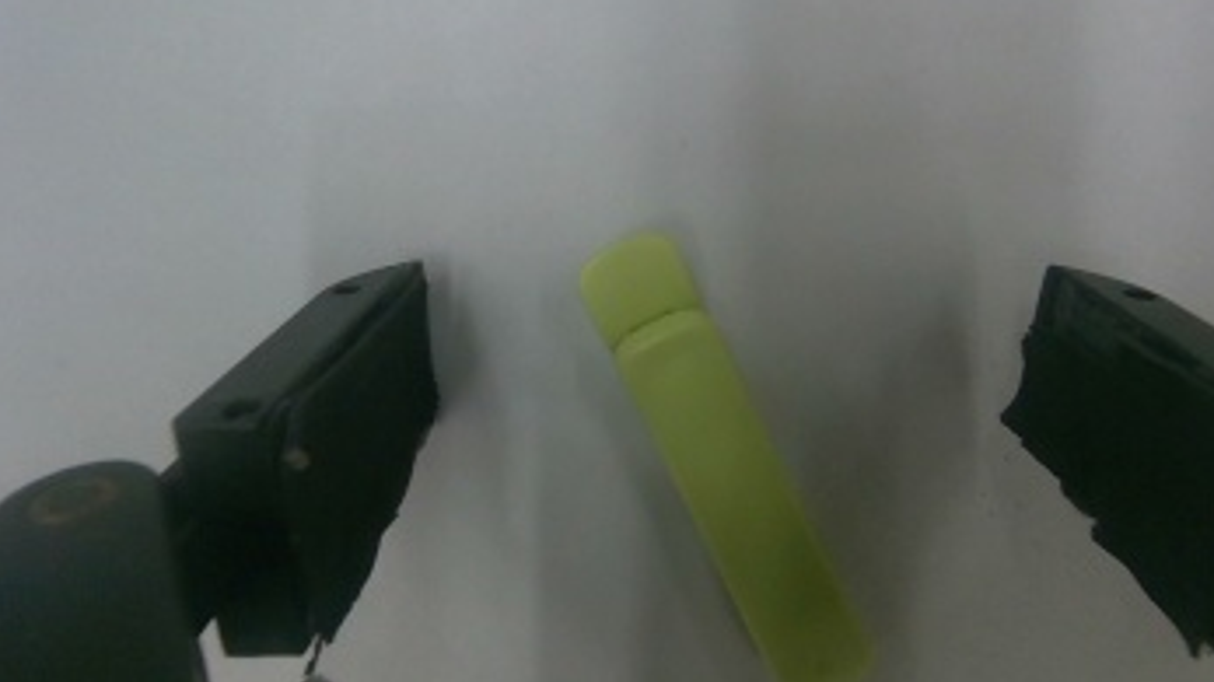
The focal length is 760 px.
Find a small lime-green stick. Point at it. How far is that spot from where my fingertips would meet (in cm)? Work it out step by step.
Where the fingertips would meet: at (709, 312), depth ≈ 11.2 cm
Small lime-green stick: at (680, 368), depth ≈ 9.5 cm
Ahead = object depth - fingertip depth = 9.5 - 11.2 = -1.7 cm
Right of the fingertips ≈ -0.5 cm
Down from the fingertips ≈ 0.6 cm
Straight-line distance = sqrt(ahead^2 + right^2 + down^2) = sqrt((-1.7)^2 + (-0.5)^2 + 0.6^2) = 1.9 cm
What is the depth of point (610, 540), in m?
0.11
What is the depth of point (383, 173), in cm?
10.2
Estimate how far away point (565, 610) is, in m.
0.11
